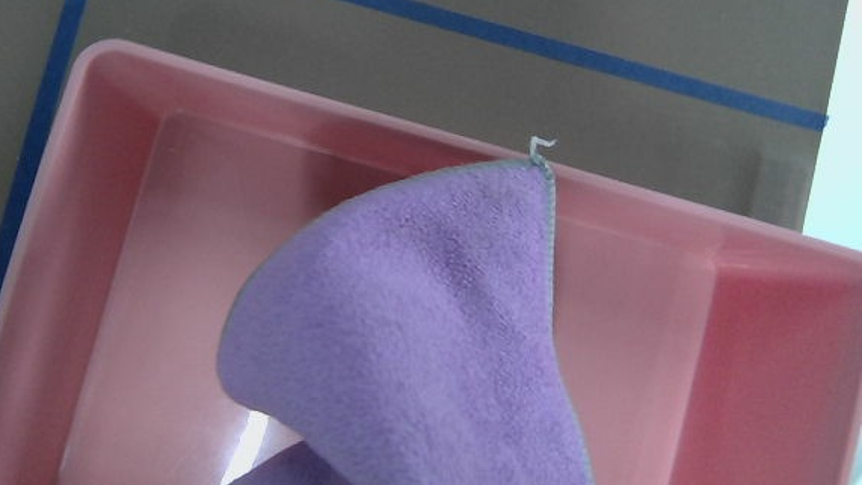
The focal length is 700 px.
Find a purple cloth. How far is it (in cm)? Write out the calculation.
Position in the image: (390, 334)
Edge pixels: (228, 392), (554, 349)
Apparent span = √((554 - 228)² + (392 - 349)²) = 329 px
Actual span ≈ 10.0 cm
Distance = focal length × actual span / apparent span = 700 × 10.0 / 329 = 21.3 cm
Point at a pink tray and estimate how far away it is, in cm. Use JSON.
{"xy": [708, 324], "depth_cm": 36.7}
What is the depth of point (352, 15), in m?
0.36
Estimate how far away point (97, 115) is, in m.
0.27
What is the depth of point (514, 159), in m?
0.24
